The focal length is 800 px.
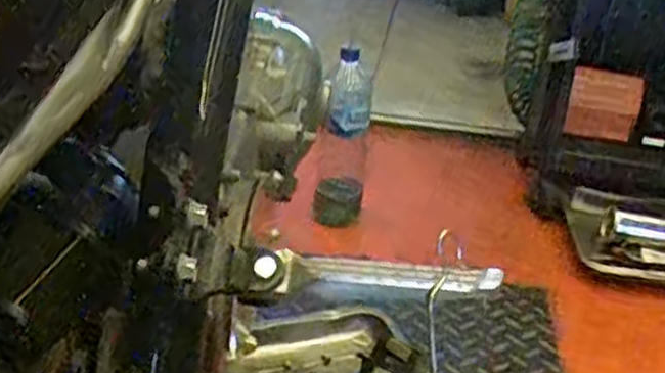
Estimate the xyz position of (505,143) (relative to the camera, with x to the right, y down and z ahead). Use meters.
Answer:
(0.424, -0.105, 1.952)

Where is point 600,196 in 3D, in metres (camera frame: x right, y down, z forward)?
(0.529, 0.020, 1.580)

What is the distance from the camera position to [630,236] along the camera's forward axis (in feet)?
4.489

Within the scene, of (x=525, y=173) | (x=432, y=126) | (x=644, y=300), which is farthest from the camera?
(x=525, y=173)

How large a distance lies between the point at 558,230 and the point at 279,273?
116.2cm

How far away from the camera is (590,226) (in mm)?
1519

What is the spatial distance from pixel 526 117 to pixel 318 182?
81.4 cm

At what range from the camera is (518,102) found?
73.83 inches

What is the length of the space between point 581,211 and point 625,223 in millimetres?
135

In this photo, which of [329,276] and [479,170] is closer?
[329,276]

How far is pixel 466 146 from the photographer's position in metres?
1.861

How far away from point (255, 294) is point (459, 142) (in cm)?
150.9

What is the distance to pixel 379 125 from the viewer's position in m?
1.749

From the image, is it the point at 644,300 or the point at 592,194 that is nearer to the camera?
the point at 644,300

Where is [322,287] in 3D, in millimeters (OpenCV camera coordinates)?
(-5, 54, 423)

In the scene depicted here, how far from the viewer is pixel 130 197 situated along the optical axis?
514 mm

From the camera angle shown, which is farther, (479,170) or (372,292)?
(479,170)

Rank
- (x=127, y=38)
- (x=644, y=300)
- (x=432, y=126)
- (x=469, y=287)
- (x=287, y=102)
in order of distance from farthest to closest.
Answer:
1. (x=432, y=126)
2. (x=644, y=300)
3. (x=287, y=102)
4. (x=469, y=287)
5. (x=127, y=38)

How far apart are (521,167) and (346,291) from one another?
5.419 ft

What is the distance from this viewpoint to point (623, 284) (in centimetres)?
131.2

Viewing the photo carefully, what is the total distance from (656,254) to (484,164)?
0.626m

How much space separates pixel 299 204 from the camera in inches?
51.19

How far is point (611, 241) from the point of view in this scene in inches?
55.28
